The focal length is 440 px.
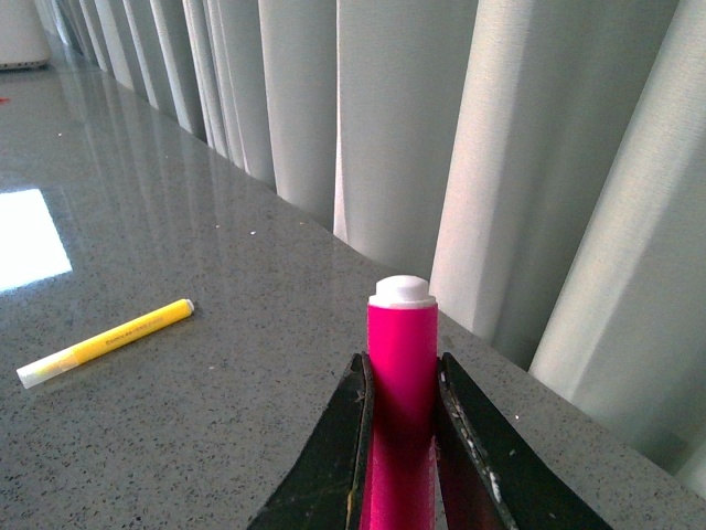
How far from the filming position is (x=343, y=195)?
0.474 meters

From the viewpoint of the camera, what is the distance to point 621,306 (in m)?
0.276

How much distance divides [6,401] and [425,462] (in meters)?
0.355

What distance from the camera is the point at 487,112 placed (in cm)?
29.7

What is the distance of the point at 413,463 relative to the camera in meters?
0.091

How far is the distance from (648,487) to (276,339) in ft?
0.941

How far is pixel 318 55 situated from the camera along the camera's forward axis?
463 millimetres

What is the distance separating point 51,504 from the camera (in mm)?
258

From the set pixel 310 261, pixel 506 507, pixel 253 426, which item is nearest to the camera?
pixel 506 507

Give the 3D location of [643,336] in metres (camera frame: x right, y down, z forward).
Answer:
(0.192, 0.044, 0.288)

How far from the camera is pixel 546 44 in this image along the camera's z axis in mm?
266

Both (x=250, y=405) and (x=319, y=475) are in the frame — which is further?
(x=250, y=405)

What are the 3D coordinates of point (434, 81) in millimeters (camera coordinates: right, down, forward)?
(67, -158, 365)

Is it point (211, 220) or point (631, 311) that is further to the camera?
point (211, 220)

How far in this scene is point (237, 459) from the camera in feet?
0.930

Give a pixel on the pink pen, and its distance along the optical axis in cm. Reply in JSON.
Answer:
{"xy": [403, 354], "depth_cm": 8.9}

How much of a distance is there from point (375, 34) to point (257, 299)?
254mm

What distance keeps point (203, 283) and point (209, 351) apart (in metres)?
0.097
